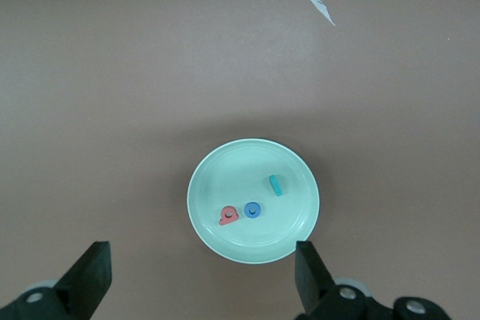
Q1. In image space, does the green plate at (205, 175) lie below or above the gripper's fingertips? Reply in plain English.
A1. The green plate at (205, 175) appears above the gripper's fingertips in the image.

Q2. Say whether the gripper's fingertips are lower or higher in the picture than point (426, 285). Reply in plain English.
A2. In the picture, the gripper's fingertips appear higher than point (426, 285).

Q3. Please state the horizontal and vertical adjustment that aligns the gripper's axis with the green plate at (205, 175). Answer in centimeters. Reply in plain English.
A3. Move 1.9 cm left and 3.7 cm down.

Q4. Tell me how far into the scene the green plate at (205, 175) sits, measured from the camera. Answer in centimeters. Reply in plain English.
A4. About 48.4 cm.

